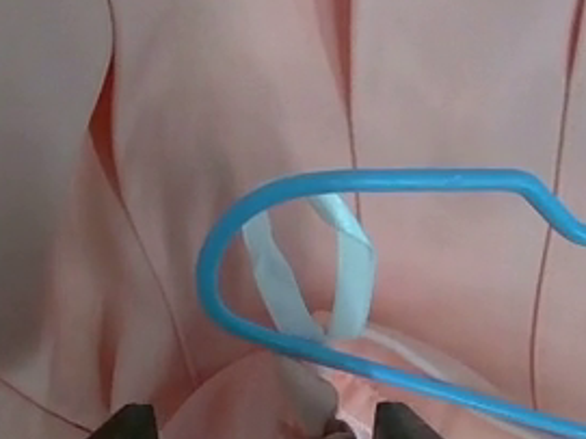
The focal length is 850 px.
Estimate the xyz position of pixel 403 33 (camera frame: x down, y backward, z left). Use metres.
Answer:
(-0.037, -0.175, -0.022)

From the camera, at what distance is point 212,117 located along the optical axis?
165 millimetres

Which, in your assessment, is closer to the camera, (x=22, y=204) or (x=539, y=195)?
(x=22, y=204)

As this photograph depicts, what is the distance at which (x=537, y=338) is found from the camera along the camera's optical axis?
0.21m

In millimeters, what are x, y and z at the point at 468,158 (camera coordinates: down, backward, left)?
(-13, -189, -38)

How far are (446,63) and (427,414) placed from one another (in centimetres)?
7.7

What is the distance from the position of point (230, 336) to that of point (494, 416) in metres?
0.07

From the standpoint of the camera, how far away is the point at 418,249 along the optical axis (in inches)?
7.71

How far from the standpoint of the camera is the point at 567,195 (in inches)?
7.81

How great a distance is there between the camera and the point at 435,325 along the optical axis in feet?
0.66

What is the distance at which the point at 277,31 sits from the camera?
166 mm

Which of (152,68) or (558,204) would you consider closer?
(152,68)

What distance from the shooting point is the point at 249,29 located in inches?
6.39

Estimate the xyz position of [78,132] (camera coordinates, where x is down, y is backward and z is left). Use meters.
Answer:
(-0.015, -0.148, 0.037)

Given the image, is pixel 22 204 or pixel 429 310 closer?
pixel 22 204

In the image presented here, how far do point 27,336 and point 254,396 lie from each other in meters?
0.05

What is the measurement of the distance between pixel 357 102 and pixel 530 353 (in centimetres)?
7.8

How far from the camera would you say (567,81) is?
0.19 metres

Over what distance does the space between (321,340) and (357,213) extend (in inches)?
1.22

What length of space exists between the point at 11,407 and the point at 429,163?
0.10m

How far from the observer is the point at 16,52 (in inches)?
5.49
